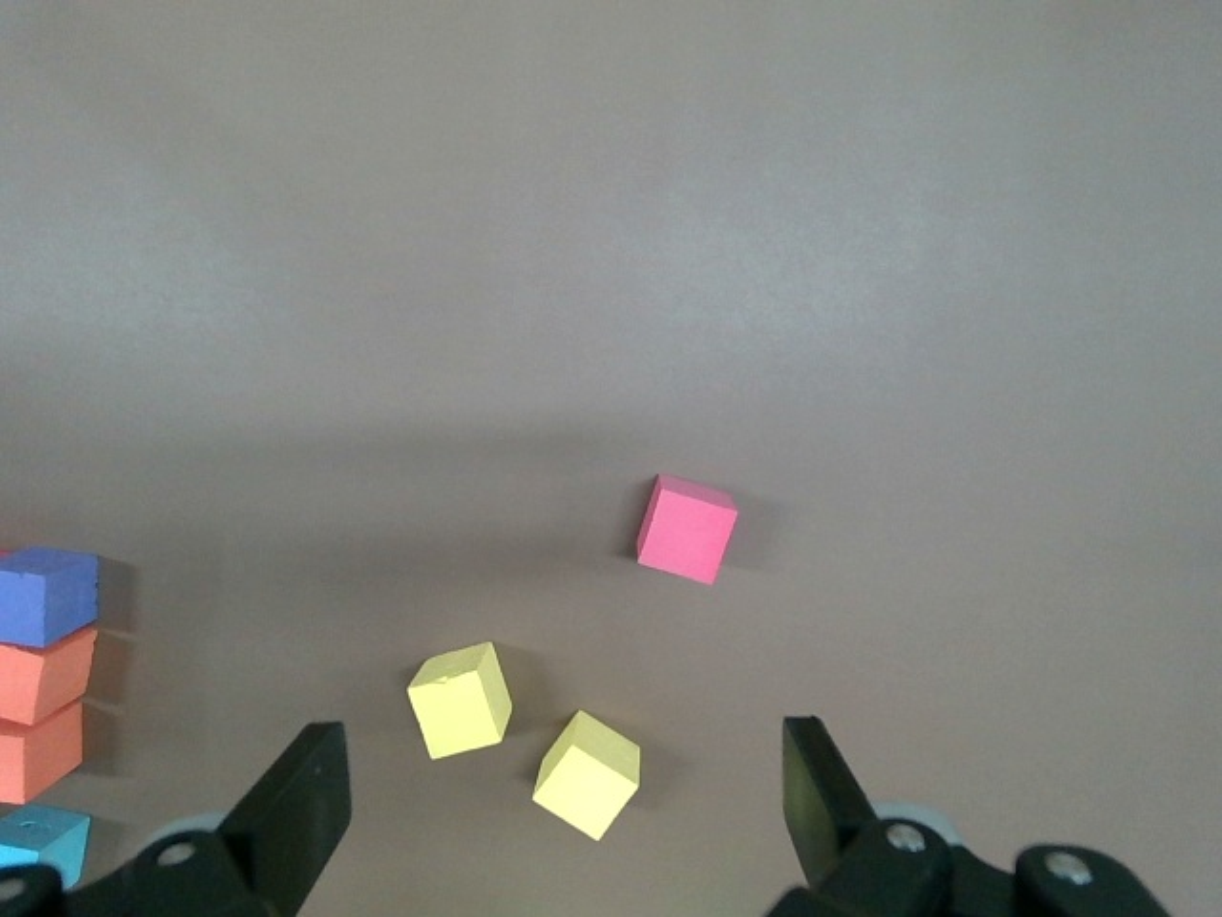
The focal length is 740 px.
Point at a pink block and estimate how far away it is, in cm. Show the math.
Pixel: (690, 516)
Endpoints: (646, 516), (727, 542)
Size in pixels = √((727 − 646)² + (542 − 516)²) = 85 px
Physical size ≈ 6.2 cm
Distance = focal length × physical size ÷ size in pixels = 740 × 6.2 ÷ 85 = 54.0 cm
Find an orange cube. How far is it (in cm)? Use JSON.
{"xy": [41, 679], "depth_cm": 59.2}
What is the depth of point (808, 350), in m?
0.577
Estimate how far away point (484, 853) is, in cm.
65.9
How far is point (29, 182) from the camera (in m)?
0.581
